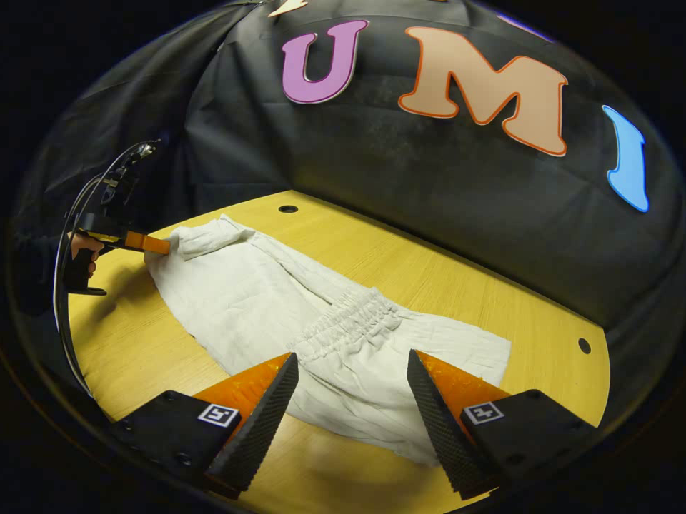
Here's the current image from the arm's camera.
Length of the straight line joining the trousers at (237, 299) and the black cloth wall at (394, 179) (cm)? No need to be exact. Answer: about 42 cm
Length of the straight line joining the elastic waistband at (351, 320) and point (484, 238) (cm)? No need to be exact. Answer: about 37 cm
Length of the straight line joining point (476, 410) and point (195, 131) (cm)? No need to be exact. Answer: about 113 cm
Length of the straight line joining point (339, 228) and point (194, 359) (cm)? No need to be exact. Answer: about 44 cm
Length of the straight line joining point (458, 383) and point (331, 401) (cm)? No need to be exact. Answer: about 15 cm
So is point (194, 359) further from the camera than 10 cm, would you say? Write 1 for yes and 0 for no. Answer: 1
